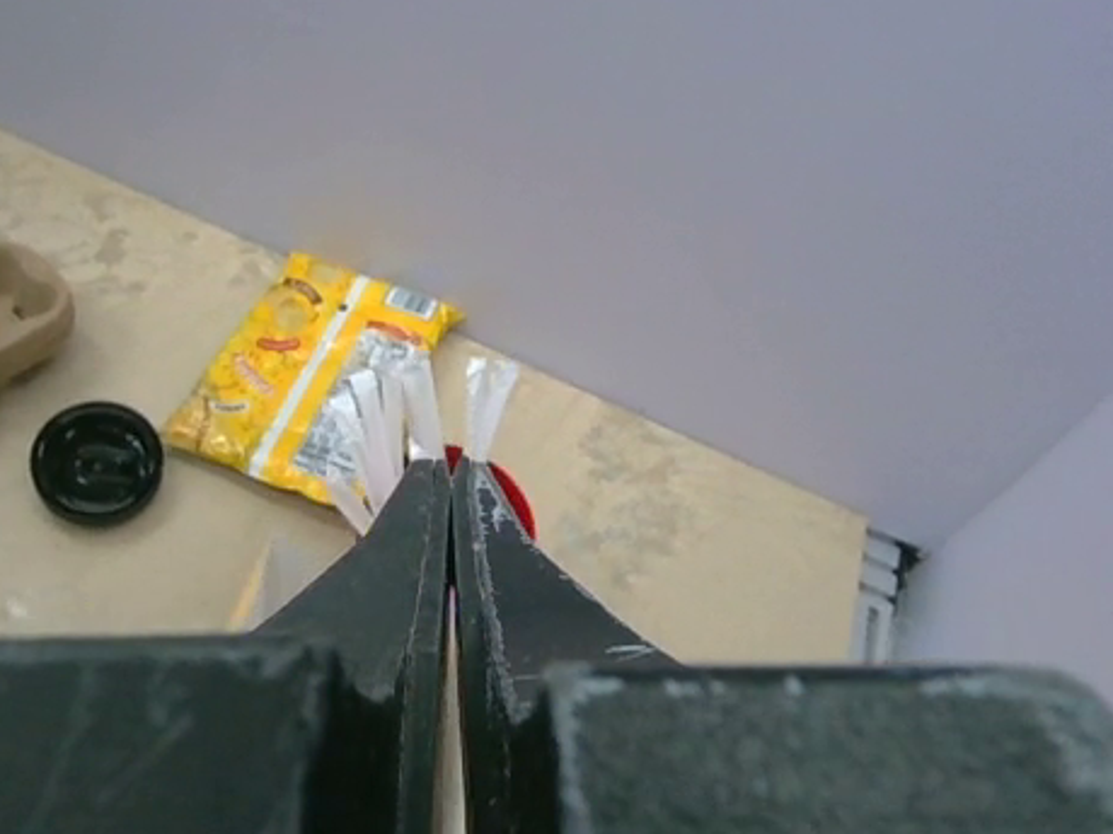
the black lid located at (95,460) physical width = 9cm
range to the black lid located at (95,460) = 69cm
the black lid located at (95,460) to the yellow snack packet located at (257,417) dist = 12cm
